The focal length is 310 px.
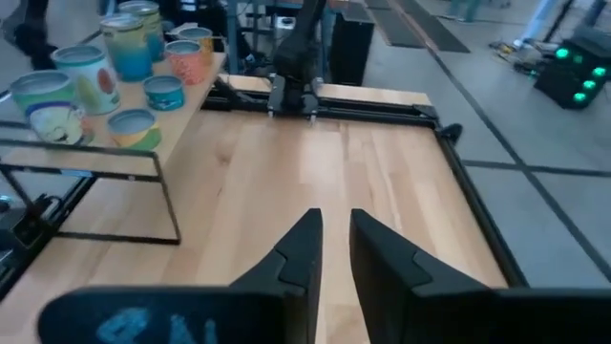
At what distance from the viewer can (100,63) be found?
43.9 cm

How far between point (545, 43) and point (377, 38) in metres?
2.046

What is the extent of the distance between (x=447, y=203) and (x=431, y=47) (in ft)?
12.854

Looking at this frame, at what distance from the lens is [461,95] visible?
2.969 m

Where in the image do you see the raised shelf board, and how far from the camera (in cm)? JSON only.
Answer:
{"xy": [191, 105], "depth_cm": 51.7}

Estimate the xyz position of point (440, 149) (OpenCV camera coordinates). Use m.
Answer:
(0.327, -0.050, 0.741)

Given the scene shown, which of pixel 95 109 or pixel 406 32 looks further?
pixel 406 32

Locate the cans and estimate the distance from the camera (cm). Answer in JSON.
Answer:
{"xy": [86, 77], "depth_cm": 43.2}

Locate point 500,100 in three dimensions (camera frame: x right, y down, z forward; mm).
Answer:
(1895, -670, 2959)

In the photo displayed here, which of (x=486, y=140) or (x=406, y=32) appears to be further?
(x=406, y=32)

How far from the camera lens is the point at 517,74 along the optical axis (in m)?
3.523

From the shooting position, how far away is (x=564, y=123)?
272.7cm

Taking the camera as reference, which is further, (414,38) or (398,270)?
(414,38)

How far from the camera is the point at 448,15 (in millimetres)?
5063

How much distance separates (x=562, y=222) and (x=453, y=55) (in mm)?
2592

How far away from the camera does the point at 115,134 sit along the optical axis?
396 mm

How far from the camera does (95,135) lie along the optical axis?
436 millimetres

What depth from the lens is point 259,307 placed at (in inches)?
1.32

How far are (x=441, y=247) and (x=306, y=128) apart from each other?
15.73 inches
